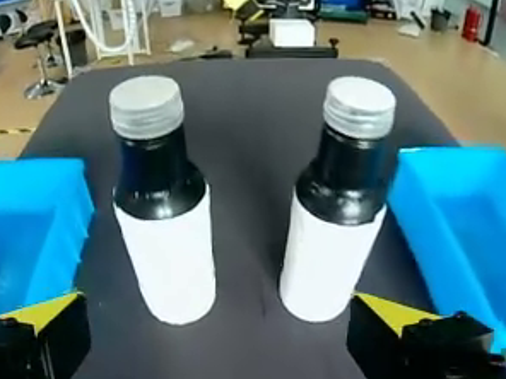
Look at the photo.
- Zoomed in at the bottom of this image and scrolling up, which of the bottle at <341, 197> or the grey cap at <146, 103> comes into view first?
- The bottle.
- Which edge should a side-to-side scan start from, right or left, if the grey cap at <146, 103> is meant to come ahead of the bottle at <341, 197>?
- Left.
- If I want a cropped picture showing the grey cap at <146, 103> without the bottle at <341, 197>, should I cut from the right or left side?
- Right.
